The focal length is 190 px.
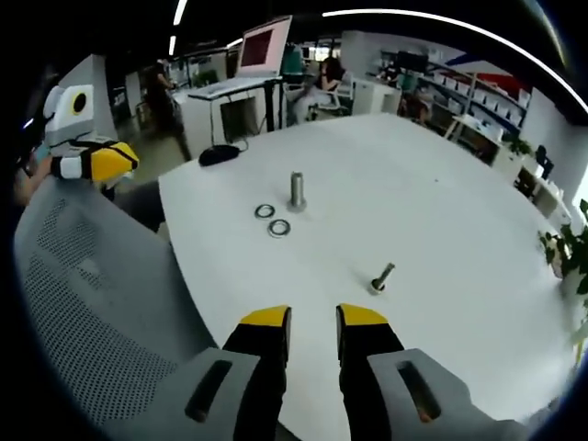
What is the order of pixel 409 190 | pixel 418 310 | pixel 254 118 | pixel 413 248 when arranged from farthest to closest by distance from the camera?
pixel 254 118
pixel 409 190
pixel 413 248
pixel 418 310

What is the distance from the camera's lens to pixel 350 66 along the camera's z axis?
4256 millimetres

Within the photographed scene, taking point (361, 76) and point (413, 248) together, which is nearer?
point (413, 248)

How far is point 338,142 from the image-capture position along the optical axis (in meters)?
0.557

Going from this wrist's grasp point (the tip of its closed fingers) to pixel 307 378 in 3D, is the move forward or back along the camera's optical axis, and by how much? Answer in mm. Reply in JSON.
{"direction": "forward", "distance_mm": 30}

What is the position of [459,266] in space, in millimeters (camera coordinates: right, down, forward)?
(269, 83, 258)

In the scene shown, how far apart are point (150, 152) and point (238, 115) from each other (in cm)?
183.0

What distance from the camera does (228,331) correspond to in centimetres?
19.1

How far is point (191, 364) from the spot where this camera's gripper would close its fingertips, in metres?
0.098

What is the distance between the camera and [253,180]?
0.397m

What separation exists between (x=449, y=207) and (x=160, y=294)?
576 mm

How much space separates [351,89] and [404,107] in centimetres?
132.8

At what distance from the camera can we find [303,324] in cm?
20.4

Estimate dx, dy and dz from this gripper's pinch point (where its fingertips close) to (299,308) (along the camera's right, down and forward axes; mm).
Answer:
(-20, 51, 91)

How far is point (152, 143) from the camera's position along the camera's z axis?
2.595 meters

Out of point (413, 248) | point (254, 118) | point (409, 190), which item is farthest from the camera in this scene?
point (254, 118)

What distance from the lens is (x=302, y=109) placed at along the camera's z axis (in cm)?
213.3

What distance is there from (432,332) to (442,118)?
18.009ft

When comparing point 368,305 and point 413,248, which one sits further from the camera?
point 413,248

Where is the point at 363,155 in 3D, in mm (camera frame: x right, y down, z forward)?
(157, -177, 503)

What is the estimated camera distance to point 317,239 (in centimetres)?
29.4

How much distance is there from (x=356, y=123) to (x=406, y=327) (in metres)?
0.762

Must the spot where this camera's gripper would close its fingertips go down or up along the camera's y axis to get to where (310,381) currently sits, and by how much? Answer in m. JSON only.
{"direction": "down", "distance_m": 0.118}

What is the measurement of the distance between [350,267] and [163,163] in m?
2.797

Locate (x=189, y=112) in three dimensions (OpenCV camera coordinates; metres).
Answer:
(-1.183, -1.087, 1.489)

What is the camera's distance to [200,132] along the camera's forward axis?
1.701 metres
